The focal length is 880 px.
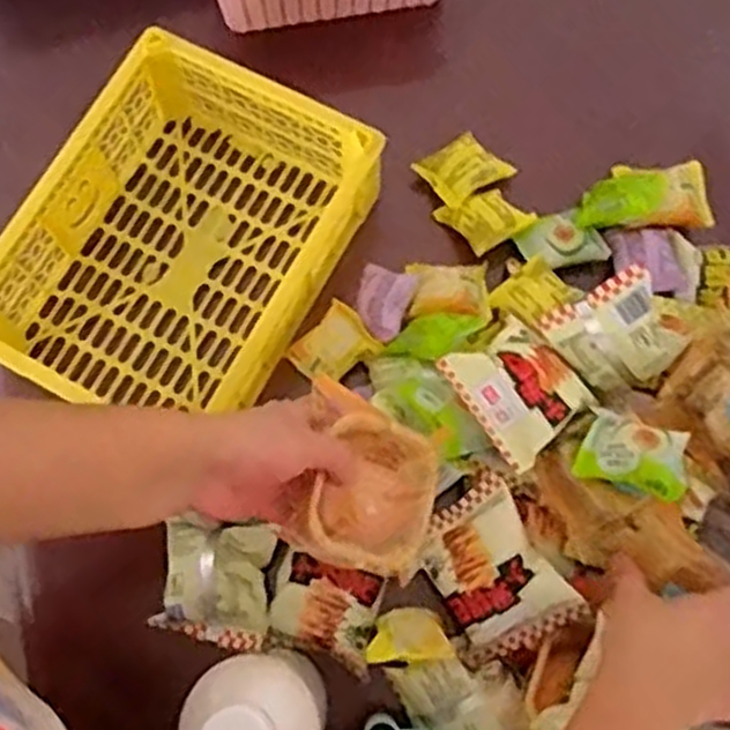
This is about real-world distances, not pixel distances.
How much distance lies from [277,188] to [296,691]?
1.406 ft

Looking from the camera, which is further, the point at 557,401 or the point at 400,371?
the point at 400,371

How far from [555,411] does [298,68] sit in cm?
51.9

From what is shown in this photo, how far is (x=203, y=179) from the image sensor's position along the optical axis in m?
0.773

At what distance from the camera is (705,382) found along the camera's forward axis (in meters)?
0.665

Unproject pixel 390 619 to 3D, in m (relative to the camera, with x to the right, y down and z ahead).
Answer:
(0.016, 0.179, 0.639)

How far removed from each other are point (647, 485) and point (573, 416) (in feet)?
0.223

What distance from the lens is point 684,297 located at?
721mm

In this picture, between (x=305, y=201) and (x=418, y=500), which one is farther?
(x=305, y=201)

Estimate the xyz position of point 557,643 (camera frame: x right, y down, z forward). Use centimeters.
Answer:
(13.2, 19.2, 63.7)

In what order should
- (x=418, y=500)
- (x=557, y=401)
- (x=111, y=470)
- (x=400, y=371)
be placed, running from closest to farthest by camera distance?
(x=111, y=470) < (x=418, y=500) < (x=557, y=401) < (x=400, y=371)

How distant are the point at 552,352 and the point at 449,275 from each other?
0.107 metres

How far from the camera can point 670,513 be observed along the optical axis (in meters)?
0.665

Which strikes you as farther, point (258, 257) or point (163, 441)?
point (258, 257)

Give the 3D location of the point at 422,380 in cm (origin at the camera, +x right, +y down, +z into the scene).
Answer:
(4.3, 1.0, 71.0)

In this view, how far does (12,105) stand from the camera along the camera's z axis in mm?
973

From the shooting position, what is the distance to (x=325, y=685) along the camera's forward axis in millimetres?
657

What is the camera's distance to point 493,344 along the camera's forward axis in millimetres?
683

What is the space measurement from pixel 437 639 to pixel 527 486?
132 mm

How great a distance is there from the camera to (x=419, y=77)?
98.8 centimetres

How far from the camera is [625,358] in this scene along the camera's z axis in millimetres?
665

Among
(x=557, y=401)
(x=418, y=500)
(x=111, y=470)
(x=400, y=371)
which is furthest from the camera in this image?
(x=400, y=371)

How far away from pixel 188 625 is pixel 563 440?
30.5 cm
